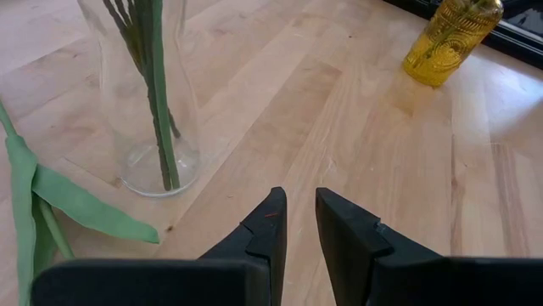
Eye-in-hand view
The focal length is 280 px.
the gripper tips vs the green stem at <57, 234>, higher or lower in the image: higher
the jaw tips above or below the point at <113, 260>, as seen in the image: above
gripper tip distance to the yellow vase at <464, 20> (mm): 331
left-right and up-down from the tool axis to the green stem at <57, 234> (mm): left by 128, then down by 35
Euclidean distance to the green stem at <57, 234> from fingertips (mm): 135
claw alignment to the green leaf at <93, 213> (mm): left by 110, then down by 26
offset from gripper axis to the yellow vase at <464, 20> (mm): right by 204, then up by 93
